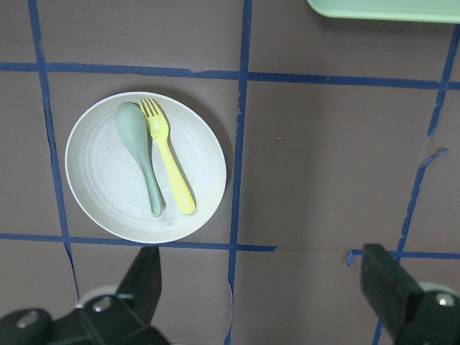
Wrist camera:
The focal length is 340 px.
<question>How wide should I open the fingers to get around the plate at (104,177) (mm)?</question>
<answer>Approximately 200 millimetres</answer>
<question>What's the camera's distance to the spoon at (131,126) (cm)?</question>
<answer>Approximately 40.0 centimetres</answer>
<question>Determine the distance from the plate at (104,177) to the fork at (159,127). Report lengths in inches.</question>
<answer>Approximately 4.2 inches</answer>
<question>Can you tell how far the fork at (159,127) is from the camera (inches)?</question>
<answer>Approximately 16.2 inches</answer>
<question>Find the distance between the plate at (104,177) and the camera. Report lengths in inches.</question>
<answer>Approximately 17.5 inches</answer>
